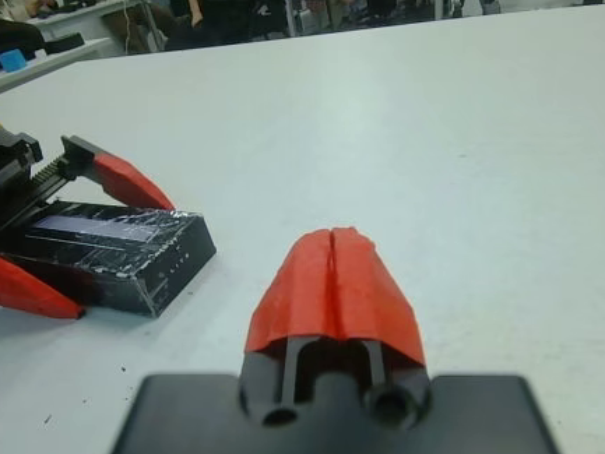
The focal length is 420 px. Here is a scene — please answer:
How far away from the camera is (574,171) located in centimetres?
24.3

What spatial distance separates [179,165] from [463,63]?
33.4 centimetres

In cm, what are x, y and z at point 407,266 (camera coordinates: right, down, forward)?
(5.0, 1.9, 19.7)

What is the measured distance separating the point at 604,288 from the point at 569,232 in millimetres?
42

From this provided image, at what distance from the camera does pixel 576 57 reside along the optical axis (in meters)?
0.433

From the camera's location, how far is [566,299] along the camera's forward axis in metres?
0.157

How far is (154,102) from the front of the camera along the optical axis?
22.96 inches

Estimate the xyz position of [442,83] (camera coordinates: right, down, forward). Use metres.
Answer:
(0.143, -0.145, 0.437)

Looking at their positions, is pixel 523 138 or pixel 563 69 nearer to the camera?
pixel 523 138

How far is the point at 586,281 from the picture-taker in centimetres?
16.4

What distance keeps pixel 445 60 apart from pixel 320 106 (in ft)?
0.576

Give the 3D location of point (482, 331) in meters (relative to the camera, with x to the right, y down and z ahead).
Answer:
(0.069, 0.040, 0.152)

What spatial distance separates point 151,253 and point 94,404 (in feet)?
0.238

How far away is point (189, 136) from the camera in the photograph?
43.6 centimetres

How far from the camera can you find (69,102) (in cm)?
67.9

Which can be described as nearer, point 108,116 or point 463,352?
point 463,352

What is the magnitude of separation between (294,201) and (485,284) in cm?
13.9

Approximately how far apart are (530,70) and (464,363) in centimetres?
38.7

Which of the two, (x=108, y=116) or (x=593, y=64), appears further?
(x=108, y=116)

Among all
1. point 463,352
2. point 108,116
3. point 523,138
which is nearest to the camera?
point 463,352

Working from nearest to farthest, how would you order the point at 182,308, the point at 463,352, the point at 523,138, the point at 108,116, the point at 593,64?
the point at 463,352 < the point at 182,308 < the point at 523,138 < the point at 593,64 < the point at 108,116

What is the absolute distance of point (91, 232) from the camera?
0.762 feet

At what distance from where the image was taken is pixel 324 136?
37.1cm
